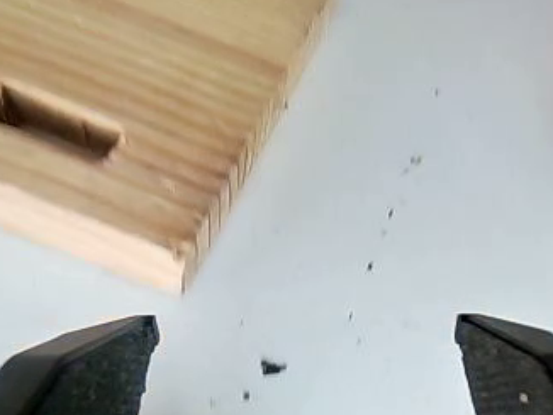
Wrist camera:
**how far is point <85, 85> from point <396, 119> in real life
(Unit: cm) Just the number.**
11.9

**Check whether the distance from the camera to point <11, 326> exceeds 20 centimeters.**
no

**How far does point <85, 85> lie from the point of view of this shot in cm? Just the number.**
16.8

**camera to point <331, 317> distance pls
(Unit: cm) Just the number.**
16.4

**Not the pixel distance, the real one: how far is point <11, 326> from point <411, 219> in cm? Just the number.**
13.8

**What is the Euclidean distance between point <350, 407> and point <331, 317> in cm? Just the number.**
3.0

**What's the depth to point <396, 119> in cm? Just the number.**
21.9

